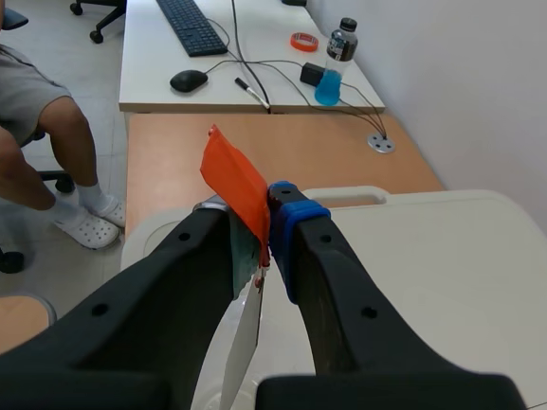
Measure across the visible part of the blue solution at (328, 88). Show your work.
Physical size ~ 9.0 cm
Opposite edges: (325, 104), (333, 70)
Size in the image = sqrt((333 - 325)**2 + (104 - 70)**2) = 35 px
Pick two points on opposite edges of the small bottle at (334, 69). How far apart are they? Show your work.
Physical size ~ 22.5 cm
Opposite edges: (324, 105), (350, 19)
Size in the image = sqrt((350 - 324)**2 + (105 - 19)**2) = 90 px
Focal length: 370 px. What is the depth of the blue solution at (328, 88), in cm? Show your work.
Distance from the camera = focal length * physical size / size in the image = 370 * 9.0 / 35 = 95.1 cm
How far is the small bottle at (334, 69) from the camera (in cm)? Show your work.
Distance from the camera = focal length * physical size / size in the image = 370 * 22.5 / 90 = 92.5 cm
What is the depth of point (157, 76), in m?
0.916
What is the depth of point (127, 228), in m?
0.633
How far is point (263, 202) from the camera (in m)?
0.116
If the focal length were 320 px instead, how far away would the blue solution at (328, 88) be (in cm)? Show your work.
Distance from the camera = focal length * physical size / size in the image = 320 * 9.0 / 35 = 82.3 cm
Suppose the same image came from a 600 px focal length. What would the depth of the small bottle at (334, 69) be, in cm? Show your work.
Distance from the camera = focal length * physical size / size in the image = 600 * 22.5 / 90 = 150.0 cm
